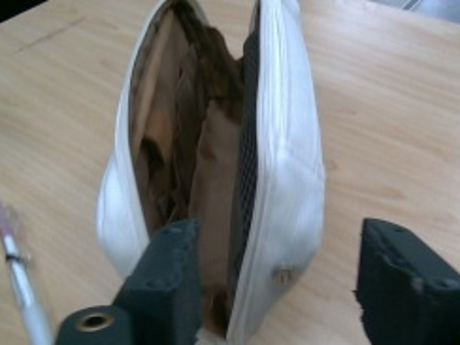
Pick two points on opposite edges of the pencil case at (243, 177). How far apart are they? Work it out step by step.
Actual size ≈ 8.5 cm
Edge pixels: (104, 177), (325, 177)
Size in the image = 325 − 104 = 221 px
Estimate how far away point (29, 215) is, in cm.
27.8
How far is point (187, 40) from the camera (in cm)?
26.8
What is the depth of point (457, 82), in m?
0.347
